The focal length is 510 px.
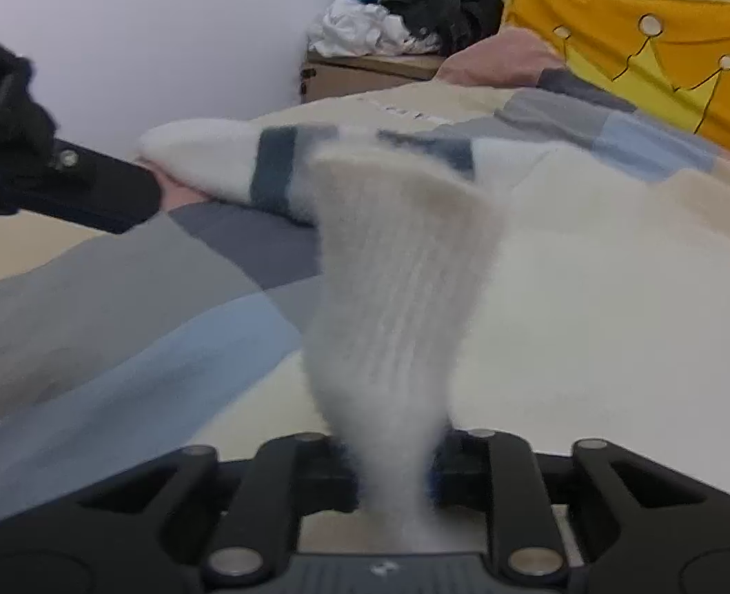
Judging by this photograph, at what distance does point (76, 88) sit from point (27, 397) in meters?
0.921

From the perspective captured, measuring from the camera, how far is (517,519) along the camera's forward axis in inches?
2.62

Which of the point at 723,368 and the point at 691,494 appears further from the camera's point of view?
the point at 723,368

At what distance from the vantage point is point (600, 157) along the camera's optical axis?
598 mm

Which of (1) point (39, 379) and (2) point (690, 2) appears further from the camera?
(2) point (690, 2)

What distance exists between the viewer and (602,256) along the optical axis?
0.345 m

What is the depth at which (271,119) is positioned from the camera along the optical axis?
2.148 ft

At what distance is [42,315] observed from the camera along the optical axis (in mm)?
296

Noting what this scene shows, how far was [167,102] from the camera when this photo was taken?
3.450 ft

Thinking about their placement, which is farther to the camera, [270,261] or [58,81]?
[58,81]

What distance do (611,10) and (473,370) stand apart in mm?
917

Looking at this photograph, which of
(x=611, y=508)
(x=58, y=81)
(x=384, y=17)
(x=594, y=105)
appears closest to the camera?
(x=611, y=508)

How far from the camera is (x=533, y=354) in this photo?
10.20 inches

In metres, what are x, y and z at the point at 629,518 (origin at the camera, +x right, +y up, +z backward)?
(0.037, -0.031, -0.061)

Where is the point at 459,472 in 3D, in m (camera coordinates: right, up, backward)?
(0.018, -0.034, -0.096)

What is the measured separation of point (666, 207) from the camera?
0.418 m

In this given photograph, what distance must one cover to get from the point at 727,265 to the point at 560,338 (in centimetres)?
21.9

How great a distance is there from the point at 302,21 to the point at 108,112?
543mm

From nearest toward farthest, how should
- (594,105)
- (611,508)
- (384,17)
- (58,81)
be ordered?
(611,508) < (594,105) < (58,81) < (384,17)

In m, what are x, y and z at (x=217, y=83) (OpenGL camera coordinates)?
(-0.354, 0.503, -1.114)

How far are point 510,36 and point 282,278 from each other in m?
0.748

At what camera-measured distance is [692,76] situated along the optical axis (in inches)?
28.02

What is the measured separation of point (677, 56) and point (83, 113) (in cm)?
118.2
